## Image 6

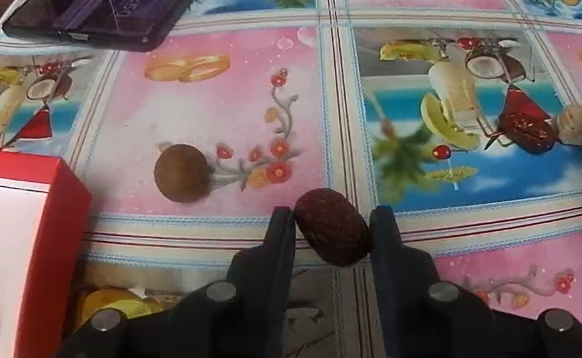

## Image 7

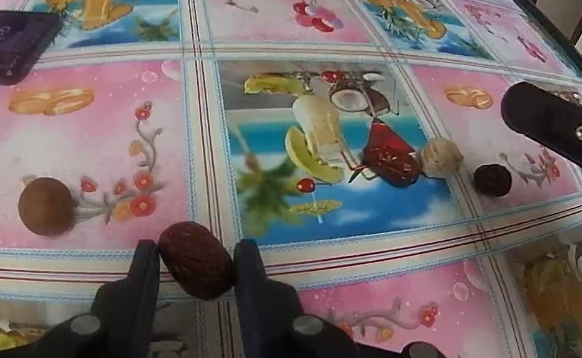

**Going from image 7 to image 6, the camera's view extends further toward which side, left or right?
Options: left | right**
left

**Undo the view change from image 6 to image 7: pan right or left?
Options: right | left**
left

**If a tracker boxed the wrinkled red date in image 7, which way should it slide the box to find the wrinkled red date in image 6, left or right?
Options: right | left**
right

